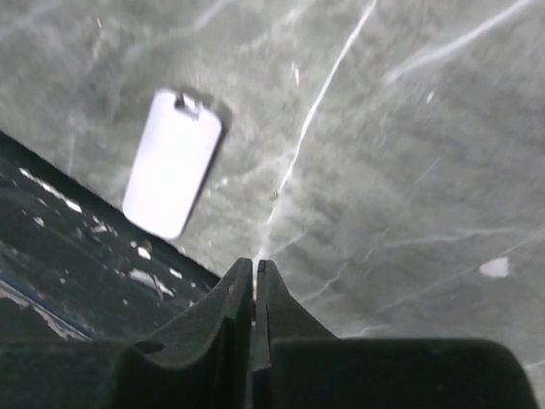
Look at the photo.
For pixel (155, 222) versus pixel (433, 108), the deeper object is pixel (155, 222).
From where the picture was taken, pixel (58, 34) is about 16.0 centimeters away.
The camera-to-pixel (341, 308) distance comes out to 17.8 centimeters.
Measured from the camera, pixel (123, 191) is 17.9 centimeters away.
